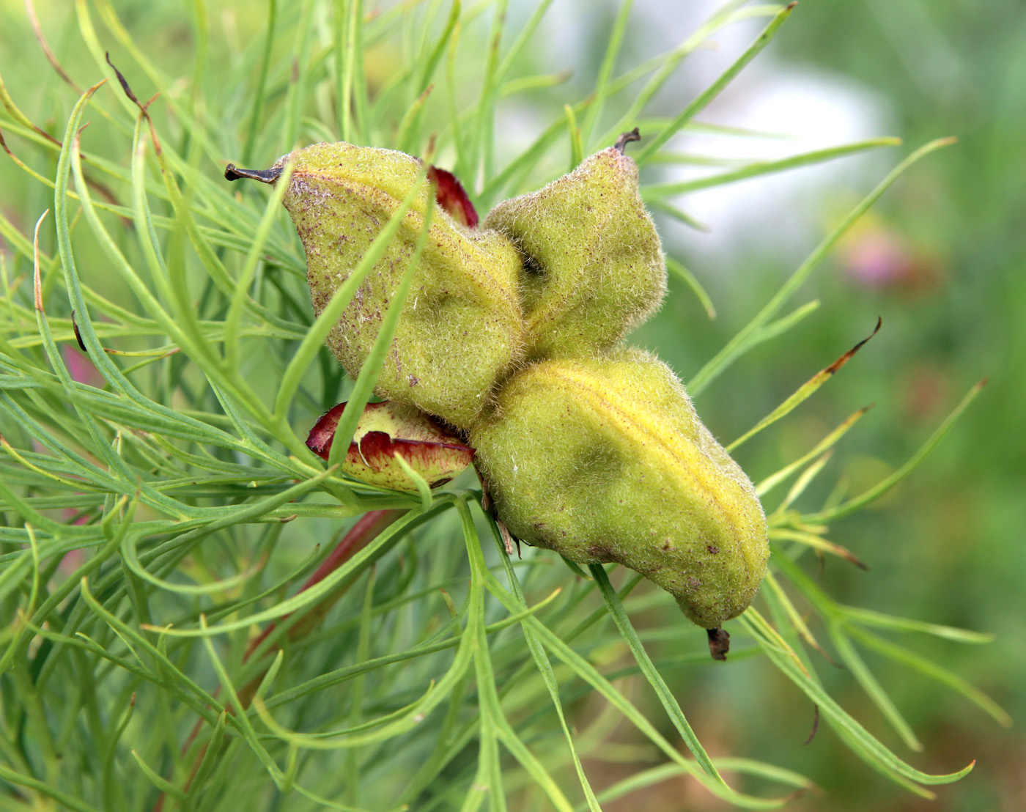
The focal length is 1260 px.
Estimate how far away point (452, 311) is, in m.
0.081
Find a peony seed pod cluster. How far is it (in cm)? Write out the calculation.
Position in the image: (538, 364)
Edge pixels: (333, 147), (751, 599)
Size in pixels = √((751 - 333)² + (599 - 147)²) = 616 px
True size ≈ 3.9 cm
Depth = focal length × true size / size in pixels = 1260 × 3.9 / 616 = 8.0 cm
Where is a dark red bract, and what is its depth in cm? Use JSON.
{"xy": [453, 196], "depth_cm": 8.8}
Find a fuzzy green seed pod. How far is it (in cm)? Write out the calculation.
Position in the image: (624, 478)
Edge pixels: (499, 390), (761, 579)
Size in pixels = √((761 - 499)² + (579 - 390)²) = 323 px
True size ≈ 2.1 cm
Depth = focal length × true size / size in pixels = 1260 × 2.1 / 323 = 8.2 cm
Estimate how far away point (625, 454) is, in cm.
7.8
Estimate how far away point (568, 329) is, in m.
0.084
